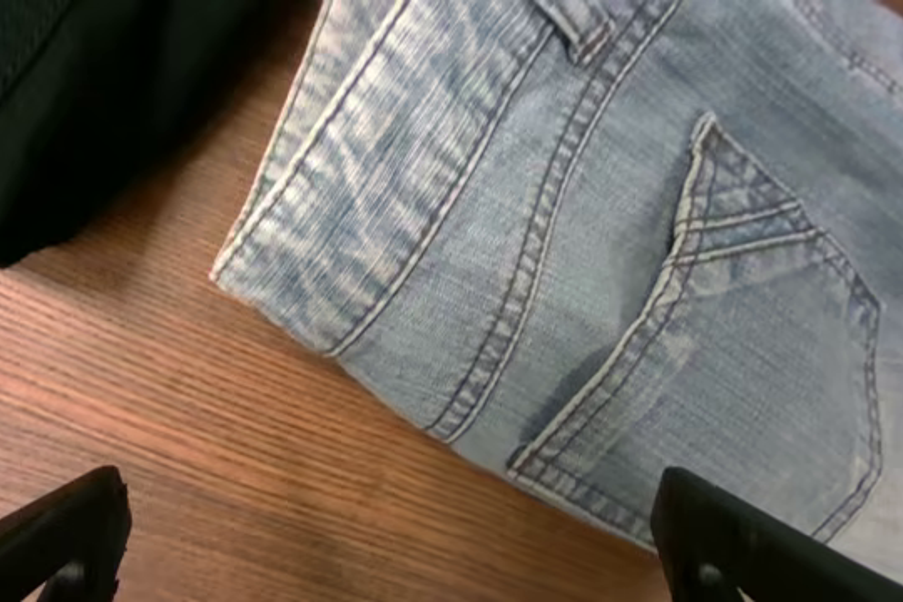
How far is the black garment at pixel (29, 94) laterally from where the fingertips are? Left by 85 mm
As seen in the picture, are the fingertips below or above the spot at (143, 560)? Above
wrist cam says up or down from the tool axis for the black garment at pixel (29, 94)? Up
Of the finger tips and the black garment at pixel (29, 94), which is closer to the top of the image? The black garment at pixel (29, 94)
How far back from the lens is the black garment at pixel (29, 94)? 126 mm
